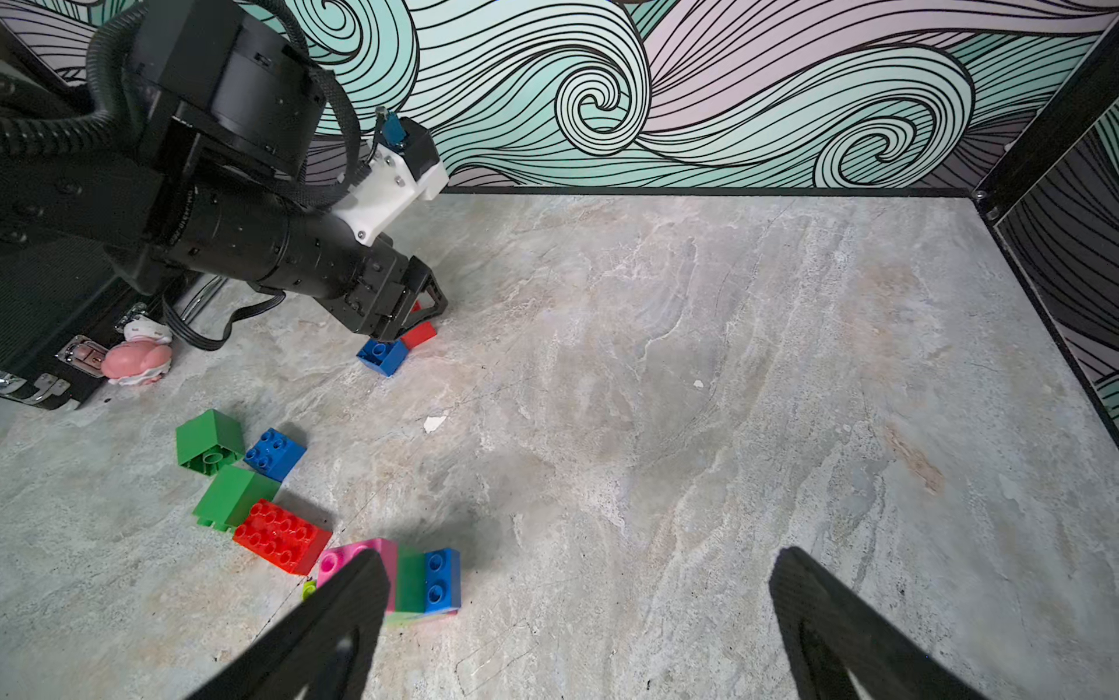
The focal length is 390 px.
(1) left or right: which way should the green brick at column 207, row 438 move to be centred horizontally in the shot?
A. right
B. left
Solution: A
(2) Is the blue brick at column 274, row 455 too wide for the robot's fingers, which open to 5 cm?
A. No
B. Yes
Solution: A
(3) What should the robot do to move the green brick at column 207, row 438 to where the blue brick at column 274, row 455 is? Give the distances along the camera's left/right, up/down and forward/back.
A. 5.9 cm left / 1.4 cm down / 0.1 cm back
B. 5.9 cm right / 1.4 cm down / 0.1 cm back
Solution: B
